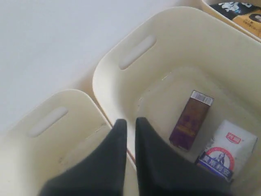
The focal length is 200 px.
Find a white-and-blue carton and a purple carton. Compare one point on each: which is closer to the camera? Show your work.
White-and-blue carton: pixel (226, 151), depth ≈ 24.8 cm
Purple carton: pixel (189, 121), depth ≈ 30.0 cm
Depths: 24.8 < 30.0
Closer: white-and-blue carton
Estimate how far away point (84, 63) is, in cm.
29.9
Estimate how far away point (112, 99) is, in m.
0.298
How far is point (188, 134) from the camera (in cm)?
29.8
